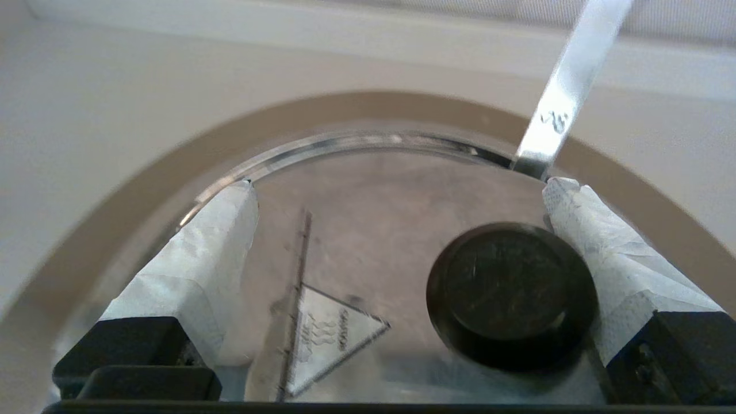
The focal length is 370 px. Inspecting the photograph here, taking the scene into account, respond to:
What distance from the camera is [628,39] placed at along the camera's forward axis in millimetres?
249

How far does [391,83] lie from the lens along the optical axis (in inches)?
10.14
